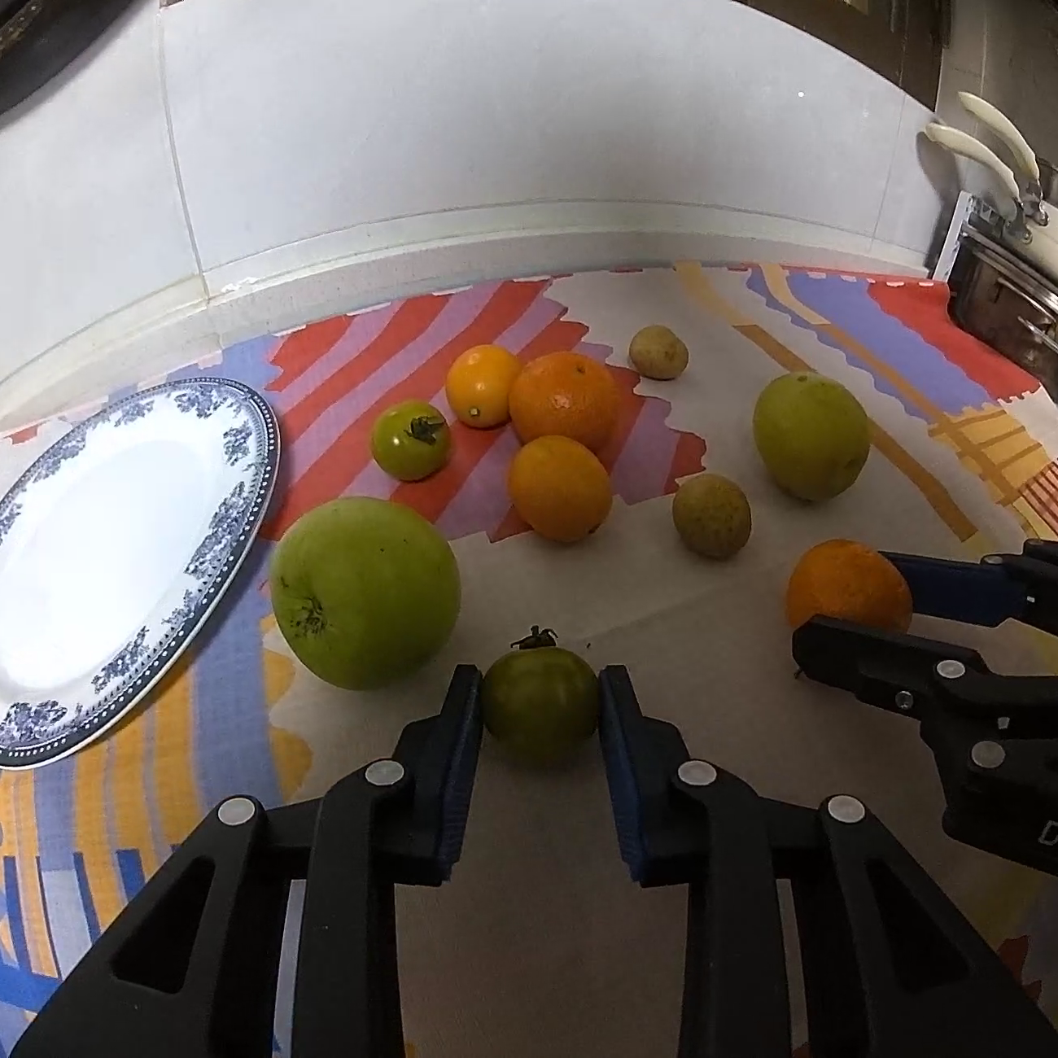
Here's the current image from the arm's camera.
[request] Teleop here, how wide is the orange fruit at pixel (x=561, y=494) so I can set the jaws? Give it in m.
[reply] It measures about 0.035 m.
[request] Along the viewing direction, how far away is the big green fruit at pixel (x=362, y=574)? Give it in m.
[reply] It's 0.107 m away.
